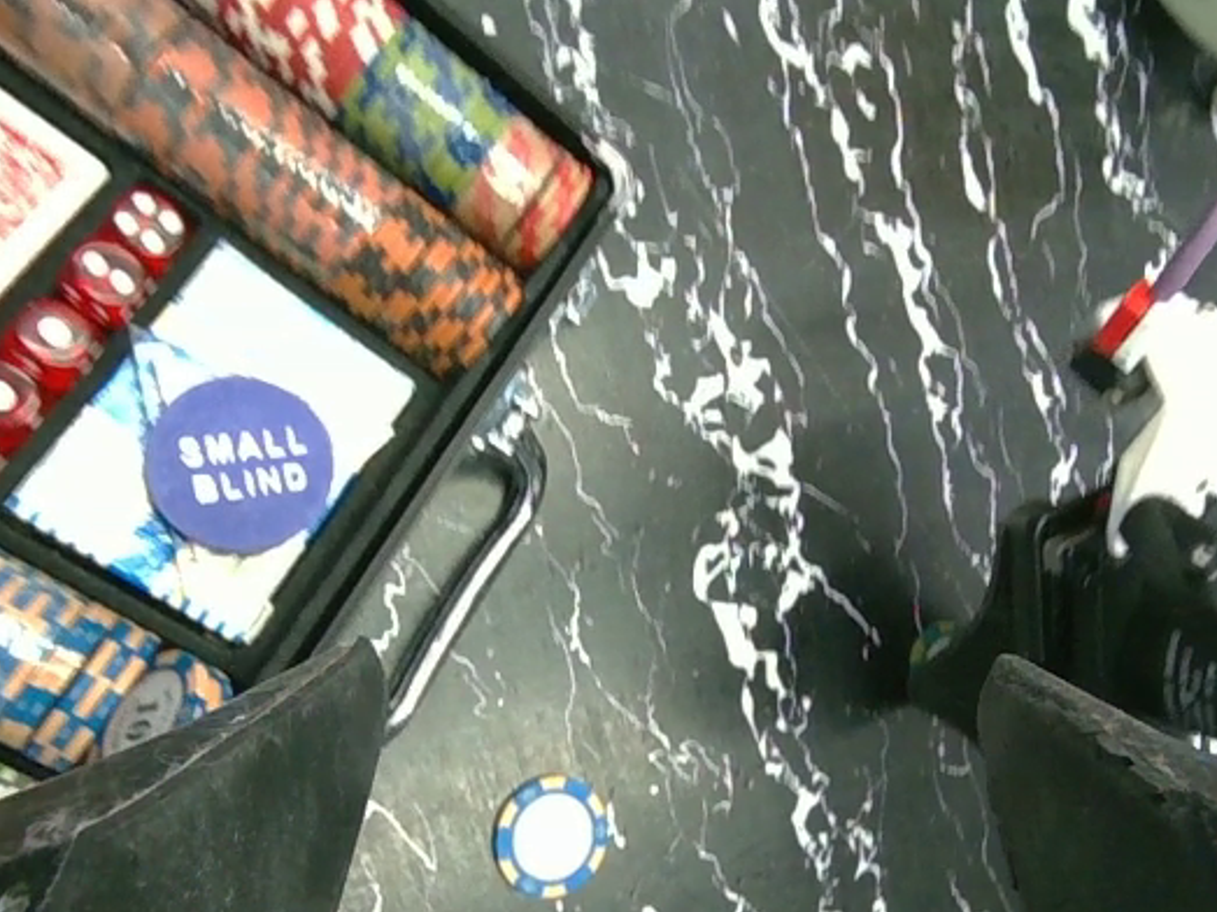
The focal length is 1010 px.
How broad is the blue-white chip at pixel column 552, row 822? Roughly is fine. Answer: 4 centimetres
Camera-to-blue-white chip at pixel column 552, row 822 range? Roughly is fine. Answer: 34 centimetres
